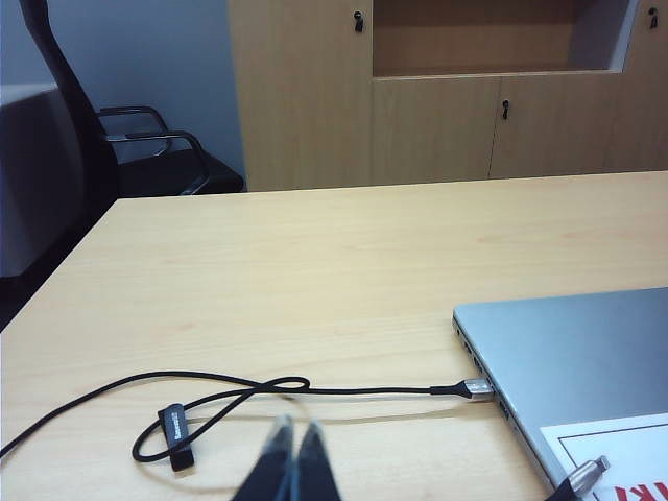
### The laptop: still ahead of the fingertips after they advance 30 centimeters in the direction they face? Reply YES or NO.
NO.

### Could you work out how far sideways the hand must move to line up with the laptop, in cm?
Right: 16.6 centimeters.

